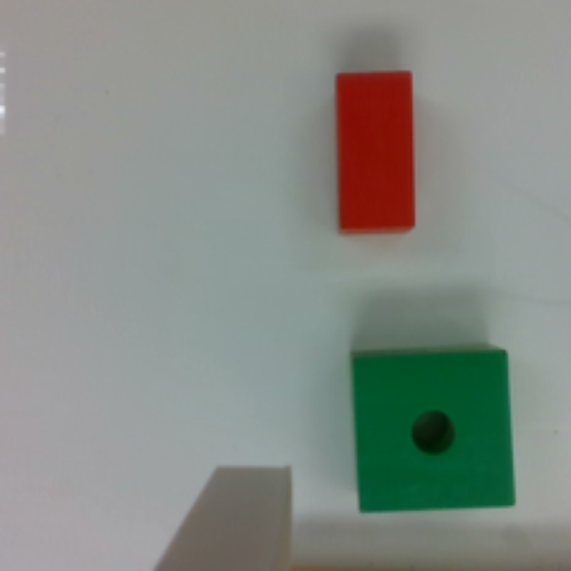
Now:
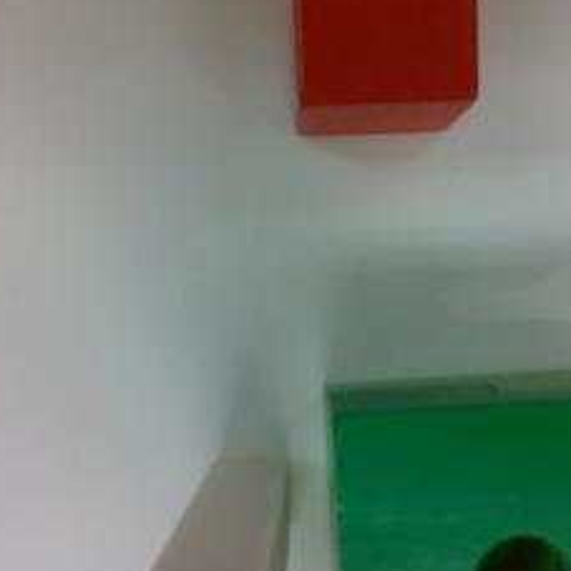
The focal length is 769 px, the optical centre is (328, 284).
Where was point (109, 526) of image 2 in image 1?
[249, 415]
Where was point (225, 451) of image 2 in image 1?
[303, 381]
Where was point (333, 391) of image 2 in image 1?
[353, 353]
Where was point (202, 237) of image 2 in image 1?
[293, 281]
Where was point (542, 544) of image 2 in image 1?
[443, 416]
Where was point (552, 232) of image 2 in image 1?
[457, 280]
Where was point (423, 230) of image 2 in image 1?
[397, 278]
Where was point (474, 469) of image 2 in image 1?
[412, 381]
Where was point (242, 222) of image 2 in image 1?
[312, 274]
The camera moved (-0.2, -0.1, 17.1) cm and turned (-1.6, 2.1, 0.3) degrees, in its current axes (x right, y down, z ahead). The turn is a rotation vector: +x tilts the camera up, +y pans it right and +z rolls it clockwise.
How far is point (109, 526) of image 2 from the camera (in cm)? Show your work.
Same point in image 1: (249, 415)
Lens distortion: small
Corrected for the turn = (249, 415) rotated by (1.6, -2.1, -0.3) degrees = (221, 394)
Disparity in y = 394 - 526 = -132 px
Pixels from centre = 394 - 284 = 110 px
Depth = (focal length * move down - pixels from centre * move ahead) / disparity = (769 * (-0.1) - 110 * 17.1) / (-132) = (-76.9 - 1881) / (-132) = -1957.9 / (-132) = 14.8 cm
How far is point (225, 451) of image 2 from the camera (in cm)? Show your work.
Same point in image 1: (303, 381)
Lens distortion: small
Corrected for the turn = (303, 381) rotated by (1.6, -2.1, -0.3) degrees = (275, 360)
Disparity in y = 360 - 451 = -91 px
Pixels from centre = 360 - 284 = 76 px
Depth = (focal length * move down - pixels from centre * move ahead) / disparity = (769 * (-0.1) - 76 * 17.1) / (-91) = (-76.9 - 1299.6) / (-91) = -1376.5 / (-91) = 15.1 cm
